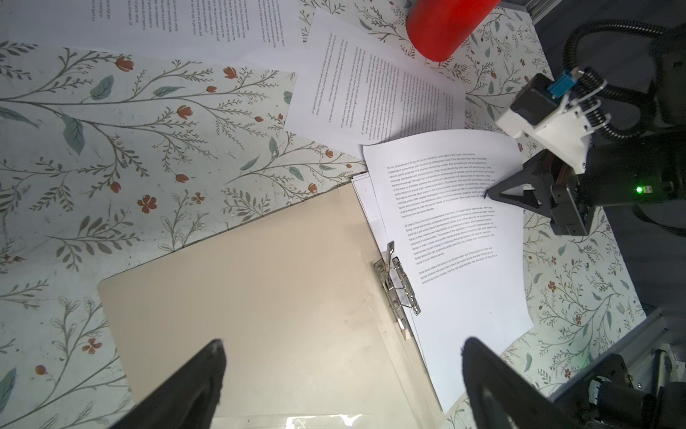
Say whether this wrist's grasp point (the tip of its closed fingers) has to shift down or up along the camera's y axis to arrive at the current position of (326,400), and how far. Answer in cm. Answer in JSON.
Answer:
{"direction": "down", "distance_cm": 13.9}

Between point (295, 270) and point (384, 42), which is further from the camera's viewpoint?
point (384, 42)

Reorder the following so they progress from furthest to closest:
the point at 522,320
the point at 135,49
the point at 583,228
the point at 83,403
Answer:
the point at 522,320 → the point at 135,49 → the point at 583,228 → the point at 83,403

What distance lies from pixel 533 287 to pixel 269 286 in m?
0.43

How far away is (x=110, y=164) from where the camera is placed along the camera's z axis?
24.0 centimetres

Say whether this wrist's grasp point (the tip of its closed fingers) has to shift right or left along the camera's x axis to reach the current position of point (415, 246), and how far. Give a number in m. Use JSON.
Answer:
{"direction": "right", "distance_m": 0.103}

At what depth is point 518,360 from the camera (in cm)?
36.6

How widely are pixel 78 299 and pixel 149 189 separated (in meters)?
0.11

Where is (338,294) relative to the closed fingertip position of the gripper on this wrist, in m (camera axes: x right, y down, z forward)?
(-0.005, 0.040, 0.197)

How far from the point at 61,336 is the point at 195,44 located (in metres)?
0.31

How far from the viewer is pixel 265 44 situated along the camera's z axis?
327 millimetres

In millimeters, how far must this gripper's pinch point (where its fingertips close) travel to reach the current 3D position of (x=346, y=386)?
222

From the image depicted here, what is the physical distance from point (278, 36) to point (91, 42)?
0.20 metres

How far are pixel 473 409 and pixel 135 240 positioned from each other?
0.29m

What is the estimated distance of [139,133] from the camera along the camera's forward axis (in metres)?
0.26

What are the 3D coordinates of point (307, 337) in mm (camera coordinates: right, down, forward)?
(-40, 129, 270)

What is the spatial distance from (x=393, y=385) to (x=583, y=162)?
30.2 cm

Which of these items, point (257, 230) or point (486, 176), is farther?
point (486, 176)

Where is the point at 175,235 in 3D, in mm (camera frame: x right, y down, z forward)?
(-172, 20, 247)

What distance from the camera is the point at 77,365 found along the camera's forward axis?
0.20m

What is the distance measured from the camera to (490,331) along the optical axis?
0.36 metres

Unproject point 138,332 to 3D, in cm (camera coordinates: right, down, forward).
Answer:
(-18.9, 10.2, 22.1)

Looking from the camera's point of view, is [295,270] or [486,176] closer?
[295,270]

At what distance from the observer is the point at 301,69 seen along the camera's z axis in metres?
0.34

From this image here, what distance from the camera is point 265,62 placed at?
1.055 ft

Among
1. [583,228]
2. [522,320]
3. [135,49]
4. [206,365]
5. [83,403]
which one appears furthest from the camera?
[522,320]

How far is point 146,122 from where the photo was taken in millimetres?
259
